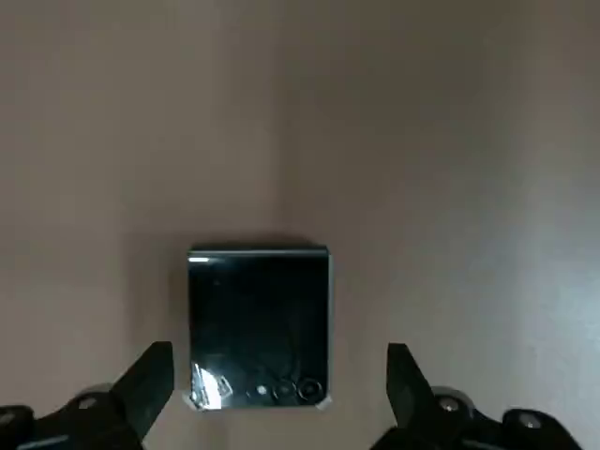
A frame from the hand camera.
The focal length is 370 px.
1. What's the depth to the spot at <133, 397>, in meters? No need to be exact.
Around 0.11 m.
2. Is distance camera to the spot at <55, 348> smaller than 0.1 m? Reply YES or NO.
NO.
